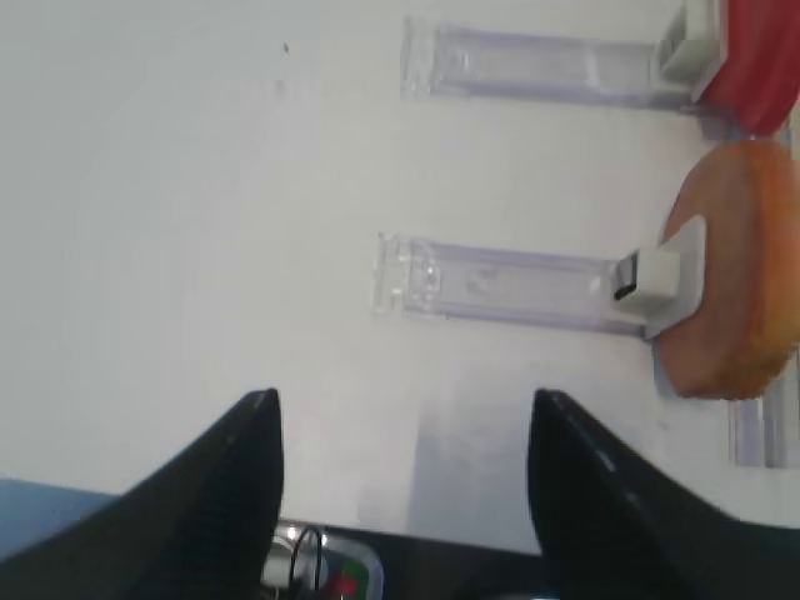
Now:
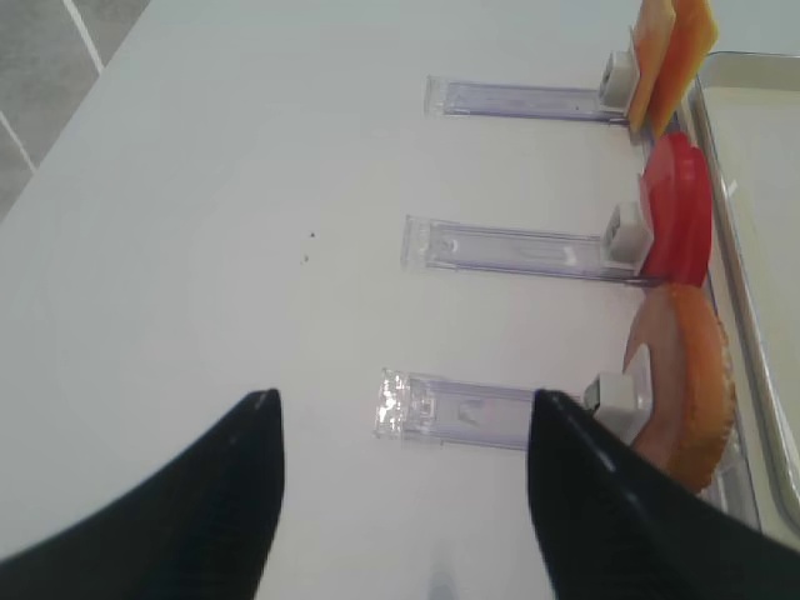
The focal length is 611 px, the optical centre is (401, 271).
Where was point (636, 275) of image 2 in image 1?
[694, 102]
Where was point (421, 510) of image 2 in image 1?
[424, 391]
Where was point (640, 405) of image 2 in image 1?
[685, 293]
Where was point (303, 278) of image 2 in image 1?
[278, 114]
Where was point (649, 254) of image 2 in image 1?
[716, 76]
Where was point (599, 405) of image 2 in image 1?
[634, 287]
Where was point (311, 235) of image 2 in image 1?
[285, 48]
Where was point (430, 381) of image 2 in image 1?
[434, 247]
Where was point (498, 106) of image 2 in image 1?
out of view
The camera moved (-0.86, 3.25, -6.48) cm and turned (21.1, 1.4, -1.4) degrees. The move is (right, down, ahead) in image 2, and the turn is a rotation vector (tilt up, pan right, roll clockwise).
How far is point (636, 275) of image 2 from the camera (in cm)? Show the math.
In image 1: (694, 102)
Lens distortion: small
Corrected for the turn = (694, 102) rotated by (-21.1, -1.4, 1.4) degrees = (669, 339)
Disparity in y = 339 − 275 = 64 px
Pixels from centre = 339 − 271 = 68 px
Depth = (focal length × move down − pixels from centre × move ahead) ÷ disparity = (611 × 3.25 − 68 × (-6.48)) ÷ 64 = (1985.75 − (-440.64)) ÷ 64 = 2426.39 ÷ 64 = 37.9 cm
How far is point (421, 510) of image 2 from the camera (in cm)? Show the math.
In image 1: (424, 391)
Lens distortion: small
Corrected for the turn = (424, 391) rotated by (-21.1, -1.4, 1.4) degrees = (405, 656)
Disparity in y = 656 − 510 = 146 px
Pixels from centre = 656 − 271 = 385 px
Depth = (focal length × move down − pixels from centre × move ahead) ÷ disparity = (611 × 3.25 − 385 × (-6.48)) ÷ 146 = (1985.75 − (-2494.8)) ÷ 146 = 4480.55 ÷ 146 = 30.7 cm
